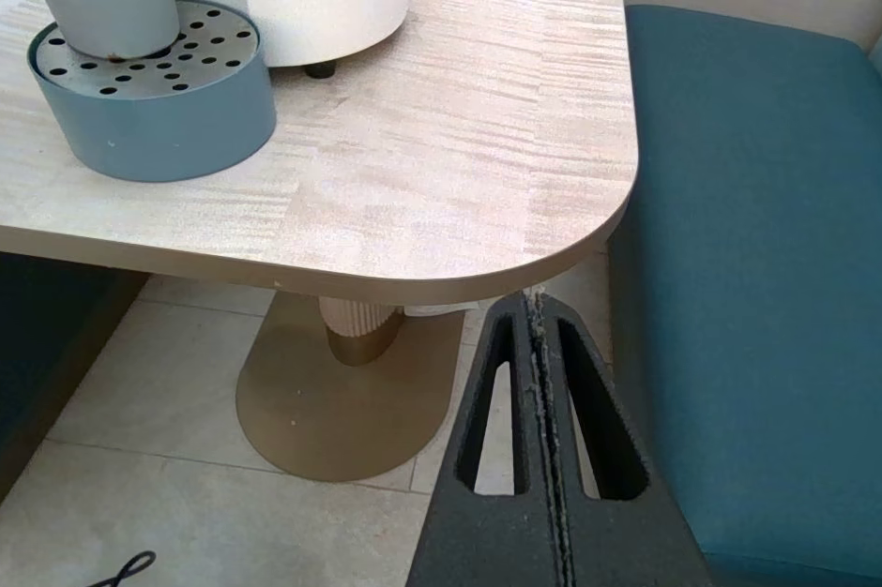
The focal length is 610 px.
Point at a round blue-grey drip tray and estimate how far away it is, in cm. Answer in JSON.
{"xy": [165, 115], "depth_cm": 30.9}
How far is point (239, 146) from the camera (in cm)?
35.7
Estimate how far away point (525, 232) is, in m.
0.345
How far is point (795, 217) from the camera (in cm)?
84.6
